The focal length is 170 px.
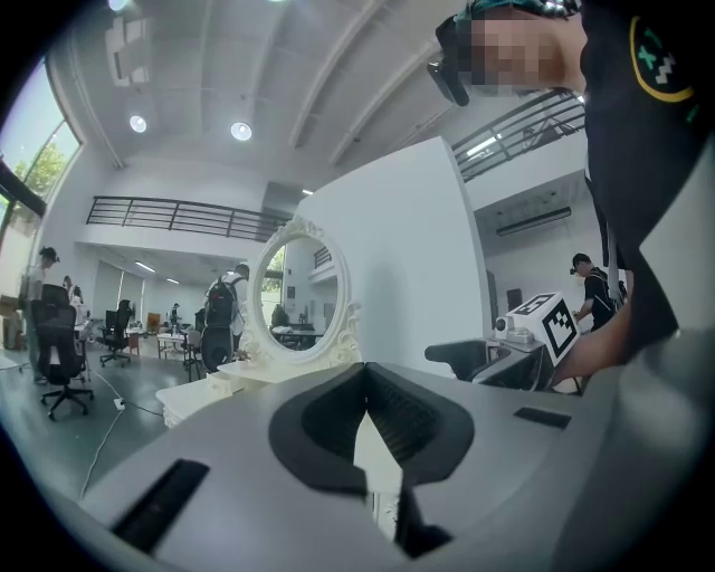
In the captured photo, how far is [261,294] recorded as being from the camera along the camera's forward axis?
84.5 cm

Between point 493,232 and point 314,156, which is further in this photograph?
point 314,156

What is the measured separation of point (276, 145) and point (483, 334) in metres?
6.19

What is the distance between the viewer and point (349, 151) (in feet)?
15.31

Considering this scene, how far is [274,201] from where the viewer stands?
456.0 centimetres

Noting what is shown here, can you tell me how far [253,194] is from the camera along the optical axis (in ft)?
13.13

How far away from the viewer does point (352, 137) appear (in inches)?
163.11

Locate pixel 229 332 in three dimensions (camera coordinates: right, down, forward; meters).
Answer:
(-1.342, 0.502, 1.445)

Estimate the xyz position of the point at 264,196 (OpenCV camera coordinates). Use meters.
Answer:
(-2.819, -2.571, 4.238)

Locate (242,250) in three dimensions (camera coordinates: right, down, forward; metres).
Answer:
(-2.891, -0.809, 3.636)

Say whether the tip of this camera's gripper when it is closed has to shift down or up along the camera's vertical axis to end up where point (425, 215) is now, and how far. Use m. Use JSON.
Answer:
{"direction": "up", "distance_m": 0.408}

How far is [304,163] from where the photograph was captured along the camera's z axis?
4757 millimetres

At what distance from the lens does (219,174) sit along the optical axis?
3309 millimetres

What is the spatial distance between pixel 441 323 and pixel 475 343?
0.49m

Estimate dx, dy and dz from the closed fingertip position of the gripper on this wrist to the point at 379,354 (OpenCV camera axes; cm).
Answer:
(10.4, 37.0, 84.4)

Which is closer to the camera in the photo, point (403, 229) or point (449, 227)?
point (449, 227)

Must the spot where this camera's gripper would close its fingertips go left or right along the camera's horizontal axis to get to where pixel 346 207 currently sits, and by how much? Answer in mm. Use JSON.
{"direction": "left", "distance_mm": 140}

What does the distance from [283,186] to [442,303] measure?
5908mm

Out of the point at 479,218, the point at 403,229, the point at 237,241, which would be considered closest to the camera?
the point at 403,229

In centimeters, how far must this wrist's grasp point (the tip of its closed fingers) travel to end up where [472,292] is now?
64.4

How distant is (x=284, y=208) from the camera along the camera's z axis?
4.73m

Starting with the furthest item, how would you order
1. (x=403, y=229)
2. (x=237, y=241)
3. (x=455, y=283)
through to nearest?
1. (x=237, y=241)
2. (x=403, y=229)
3. (x=455, y=283)

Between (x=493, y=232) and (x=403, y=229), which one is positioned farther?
(x=493, y=232)

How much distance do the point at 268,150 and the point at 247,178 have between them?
1.04m

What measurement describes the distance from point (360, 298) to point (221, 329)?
1.44 m

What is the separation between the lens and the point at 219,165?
10.799ft

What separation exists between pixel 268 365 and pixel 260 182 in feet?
18.00
